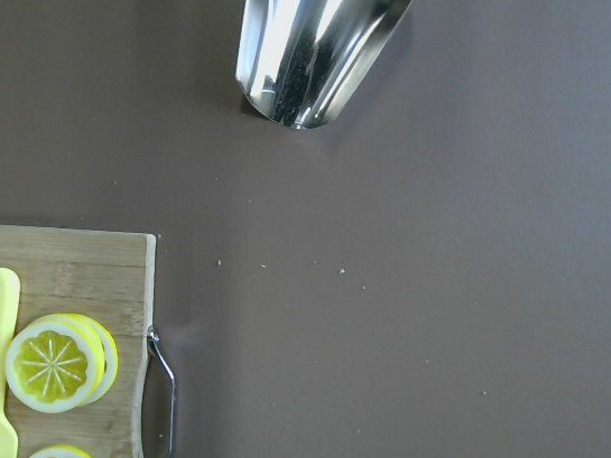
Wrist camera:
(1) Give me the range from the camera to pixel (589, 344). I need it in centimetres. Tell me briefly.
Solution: Pixel (589, 344) lies at roughly 34.4 cm from the camera.
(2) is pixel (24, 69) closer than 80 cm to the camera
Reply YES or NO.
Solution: YES
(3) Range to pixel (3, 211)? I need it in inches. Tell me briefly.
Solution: The z-distance from the camera to pixel (3, 211) is 13.4 in.
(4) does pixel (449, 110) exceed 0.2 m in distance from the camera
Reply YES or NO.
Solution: YES
